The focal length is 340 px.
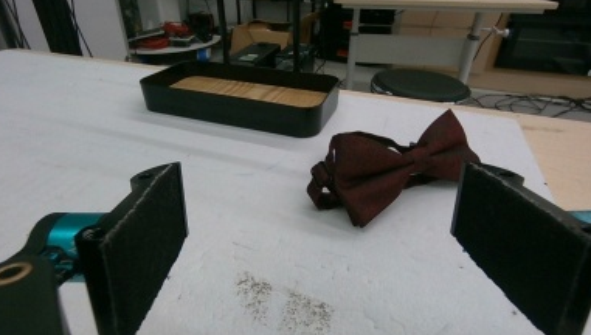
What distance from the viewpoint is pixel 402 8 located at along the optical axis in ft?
4.108

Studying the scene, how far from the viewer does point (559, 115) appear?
6.334 ft

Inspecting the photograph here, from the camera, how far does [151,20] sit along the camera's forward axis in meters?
2.734

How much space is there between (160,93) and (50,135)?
0.351 feet

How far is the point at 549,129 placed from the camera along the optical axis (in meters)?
0.383

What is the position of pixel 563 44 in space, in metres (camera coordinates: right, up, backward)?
(1.562, 0.719, -2.008)

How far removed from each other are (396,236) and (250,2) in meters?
3.290

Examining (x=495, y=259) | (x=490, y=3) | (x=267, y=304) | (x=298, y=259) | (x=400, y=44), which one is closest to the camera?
(x=495, y=259)

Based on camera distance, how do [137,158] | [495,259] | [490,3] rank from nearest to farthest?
[495,259], [137,158], [490,3]

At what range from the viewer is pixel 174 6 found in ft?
9.146

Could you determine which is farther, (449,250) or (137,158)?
(137,158)

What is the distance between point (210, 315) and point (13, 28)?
52.82 inches

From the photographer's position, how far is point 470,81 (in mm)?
2293

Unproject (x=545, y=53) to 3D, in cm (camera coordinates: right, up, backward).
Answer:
(149.7, 68.5, -206.3)

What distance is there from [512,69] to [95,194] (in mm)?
2542

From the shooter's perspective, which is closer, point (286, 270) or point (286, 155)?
point (286, 270)

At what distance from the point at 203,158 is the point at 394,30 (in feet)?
7.138

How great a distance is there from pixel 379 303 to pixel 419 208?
83 millimetres

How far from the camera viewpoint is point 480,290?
17.2 cm

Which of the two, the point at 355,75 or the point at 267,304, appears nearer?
the point at 267,304

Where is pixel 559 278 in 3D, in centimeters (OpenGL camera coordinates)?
(5.3, -2.2, -7.0)

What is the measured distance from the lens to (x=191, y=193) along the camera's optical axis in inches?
9.23

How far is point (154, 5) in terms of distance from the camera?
8.706 feet
